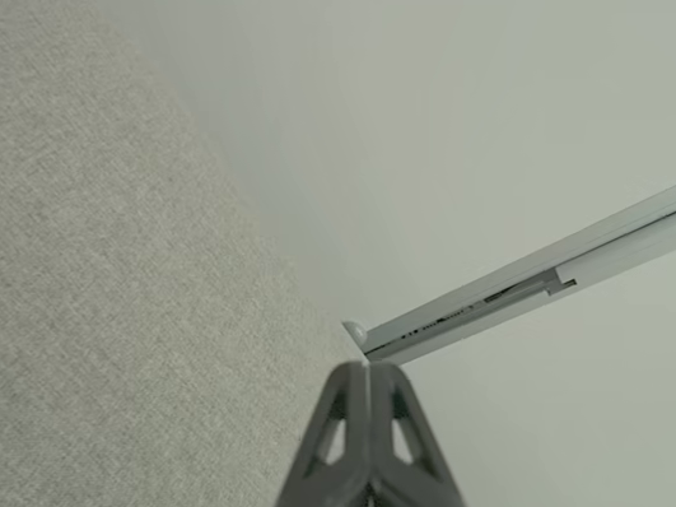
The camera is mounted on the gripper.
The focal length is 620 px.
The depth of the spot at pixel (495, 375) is 32.1 in.
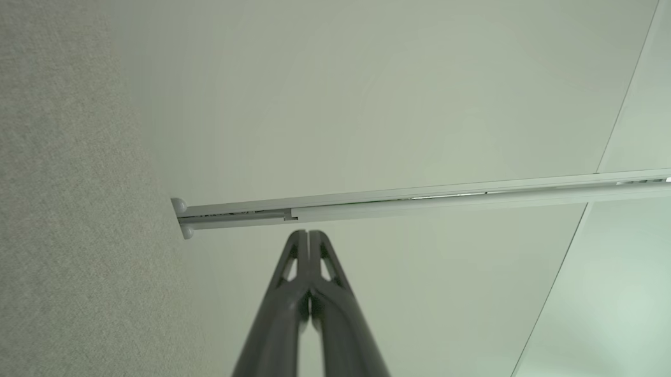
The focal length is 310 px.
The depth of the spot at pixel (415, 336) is 36.8 in.
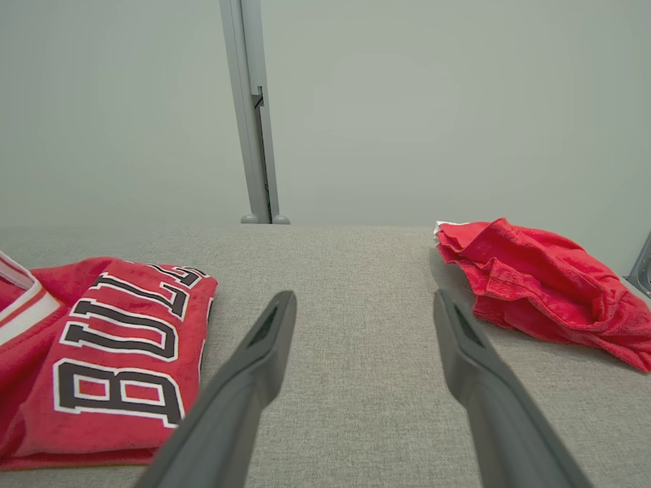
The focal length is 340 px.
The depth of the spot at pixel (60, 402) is 6.7 in.
